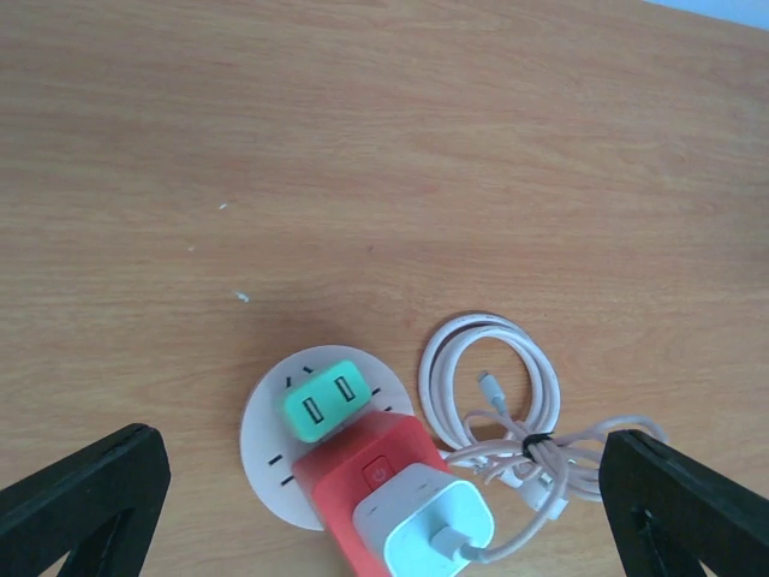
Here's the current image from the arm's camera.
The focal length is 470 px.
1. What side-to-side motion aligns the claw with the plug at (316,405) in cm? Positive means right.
-3.2
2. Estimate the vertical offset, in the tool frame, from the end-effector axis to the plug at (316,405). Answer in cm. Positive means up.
-7.5
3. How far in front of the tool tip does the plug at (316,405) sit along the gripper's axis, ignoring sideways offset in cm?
10.2
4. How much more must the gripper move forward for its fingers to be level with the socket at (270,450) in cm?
11.6
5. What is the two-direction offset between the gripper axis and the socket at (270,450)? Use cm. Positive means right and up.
[-6.1, -11.8]
